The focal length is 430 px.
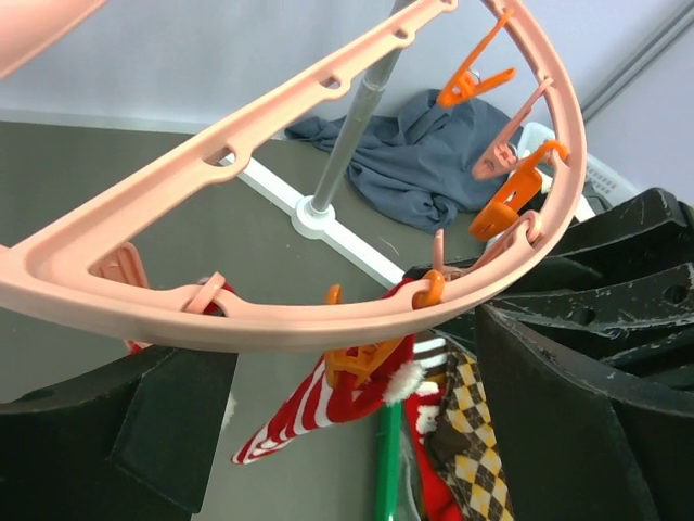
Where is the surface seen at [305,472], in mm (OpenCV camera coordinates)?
(-51, 226, 451)

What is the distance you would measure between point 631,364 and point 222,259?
0.461 meters

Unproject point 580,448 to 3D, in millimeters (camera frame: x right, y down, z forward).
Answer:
(42, 34, 77)

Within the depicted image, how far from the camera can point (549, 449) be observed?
90mm

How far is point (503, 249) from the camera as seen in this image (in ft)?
0.534

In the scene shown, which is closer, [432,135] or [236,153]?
[236,153]

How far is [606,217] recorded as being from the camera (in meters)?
0.191

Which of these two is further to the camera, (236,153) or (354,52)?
(354,52)

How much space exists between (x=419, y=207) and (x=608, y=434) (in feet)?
2.007

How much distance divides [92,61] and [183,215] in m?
0.215

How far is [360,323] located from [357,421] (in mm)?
420

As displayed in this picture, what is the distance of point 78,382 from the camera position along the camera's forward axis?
3.29 inches

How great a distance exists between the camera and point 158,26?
0.500 meters

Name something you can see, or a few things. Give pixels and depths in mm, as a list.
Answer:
- orange clip (363, 364): 163 mm

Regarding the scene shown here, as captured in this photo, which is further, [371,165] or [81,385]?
[371,165]

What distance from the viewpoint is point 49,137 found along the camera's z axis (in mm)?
534

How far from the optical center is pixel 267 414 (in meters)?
0.467

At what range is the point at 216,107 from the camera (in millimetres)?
625
